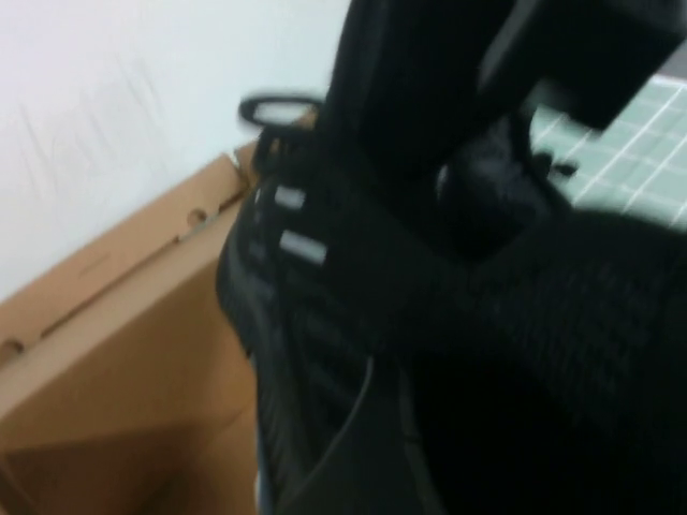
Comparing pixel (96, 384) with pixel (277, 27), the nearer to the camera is pixel (96, 384).
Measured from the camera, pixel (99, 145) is 0.590 metres away.
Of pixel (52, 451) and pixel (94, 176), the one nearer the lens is pixel (52, 451).
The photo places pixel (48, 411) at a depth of 0.361 metres.
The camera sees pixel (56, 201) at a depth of 0.580 metres.
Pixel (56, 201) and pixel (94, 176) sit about 0.041 metres from each other.
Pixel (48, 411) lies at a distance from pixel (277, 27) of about 0.470 metres.
